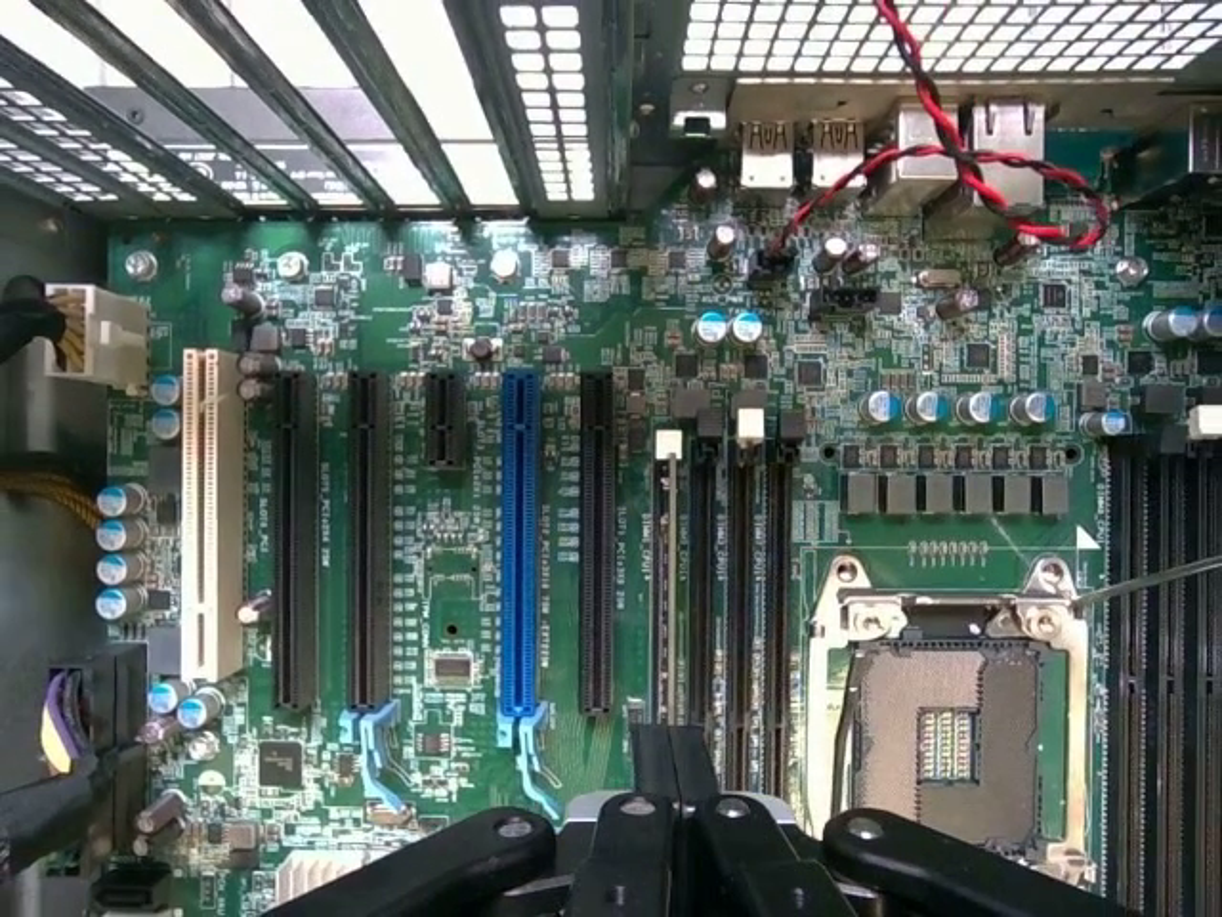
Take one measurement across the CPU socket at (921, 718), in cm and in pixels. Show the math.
True span ≈ 7.6 cm
Edges: (809, 717), (1086, 720)
Span in the image = √((1086 - 809)² + (720 - 717)²) = 277 px
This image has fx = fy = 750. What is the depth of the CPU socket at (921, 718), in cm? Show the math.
Depth = focal length × true span / span in the image = 750 × 7.6 / 277 = 20.6 cm
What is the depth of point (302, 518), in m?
0.203
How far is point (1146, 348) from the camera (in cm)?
20.4
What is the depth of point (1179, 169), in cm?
18.2
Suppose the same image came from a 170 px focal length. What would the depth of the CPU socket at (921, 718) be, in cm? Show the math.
Depth = focal length × true span / span in the image = 170 × 7.6 / 277 = 4.7 cm
